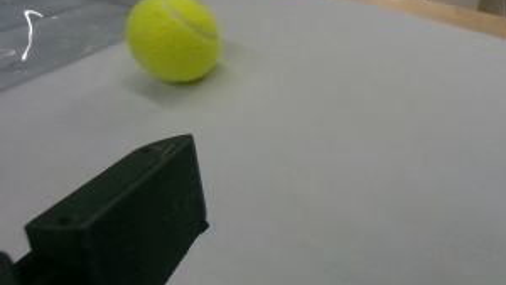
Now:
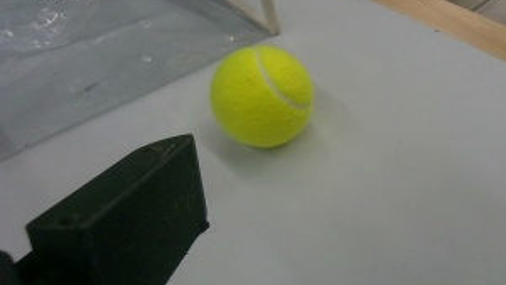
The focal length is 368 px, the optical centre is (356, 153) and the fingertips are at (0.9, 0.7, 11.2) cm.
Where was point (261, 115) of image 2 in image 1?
[172, 42]
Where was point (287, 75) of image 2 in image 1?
[191, 9]
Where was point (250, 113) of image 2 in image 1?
[161, 41]
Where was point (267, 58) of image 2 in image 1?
out of view
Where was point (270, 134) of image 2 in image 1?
[183, 60]
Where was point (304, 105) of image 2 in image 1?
[211, 37]
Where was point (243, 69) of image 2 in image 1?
[151, 7]
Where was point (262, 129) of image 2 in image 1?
[175, 55]
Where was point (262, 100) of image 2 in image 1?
[170, 28]
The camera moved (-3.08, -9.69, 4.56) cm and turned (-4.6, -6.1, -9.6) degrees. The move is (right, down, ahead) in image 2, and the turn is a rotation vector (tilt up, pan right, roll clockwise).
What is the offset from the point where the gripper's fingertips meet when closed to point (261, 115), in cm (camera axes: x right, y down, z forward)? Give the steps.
Match in image 1: (172, 42)
Lens distortion: small
Without the rotation = (172, 42) rotated by (4.6, 6.1, 9.6) degrees = (237, -11)
Shift in y = -11 - 115 = -126 px
Pixels from centre = -11 - 153 = -164 px
Depth = (focal length · move down - pixels from centre · move ahead) / shift = (368 · (-9.69) - (-164) · 4.56) / (-126) = (-3565.92 - (-747.84)) / (-126) = -2818.08 / (-126) = 22.4 cm
Right of the camera = (x - centre x) · depth / focal length = (261 - 356) · 22.4 / 368 = -5.8 cm
Down from the camera = (y - centre y) · depth / focal length = (115 - 153) · 22.4 / 368 = -2.3 cm
Offset = (right, down, depth) - fingertips = (-5.8, -2.3, 22.4) - (0.9, 0.7, 11.2) = (-6.7, -3.0, 11.2) cm
Between the fingers? no
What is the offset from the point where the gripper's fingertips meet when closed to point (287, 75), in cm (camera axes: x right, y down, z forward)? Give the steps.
Match in image 1: (191, 9)
Lens distortion: small
Without the rotation = (191, 9) rotated by (4.6, 6.1, 9.6) degrees = (259, -43)
Shift in y = -43 - 75 = -118 px
Pixels from centre = -43 - 153 = -196 px
Depth = (focal length · move down - pixels from centre · move ahead) / shift = (368 · (-9.69) - (-196) · 4.56) / (-118) = (-3565.92 - (-893.76)) / (-118) = -2672.16 / (-118) = 22.6 cm
Right of the camera = (x - centre x) · depth / focal length = (287 - 356) · 22.6 / 368 = -4.2 cm
Down from the camera = (y - centre y) · depth / focal length = (75 - 153) · 22.6 / 368 = -4.8 cm
Offset = (right, down, depth) - fingertips = (-4.2, -4.8, 22.6) - (0.9, 0.7, 11.2) = (-5.1, -5.5, 11.4) cm
Between the fingers? no
